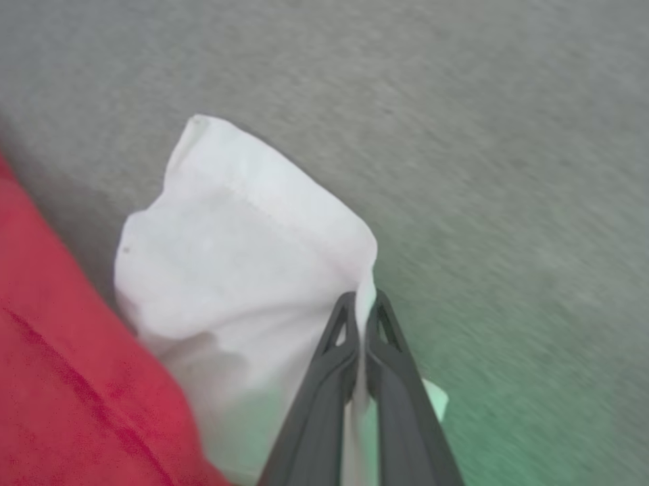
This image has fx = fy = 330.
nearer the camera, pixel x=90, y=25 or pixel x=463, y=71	pixel x=463, y=71
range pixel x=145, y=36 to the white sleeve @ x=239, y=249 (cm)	9
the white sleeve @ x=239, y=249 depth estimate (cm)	10
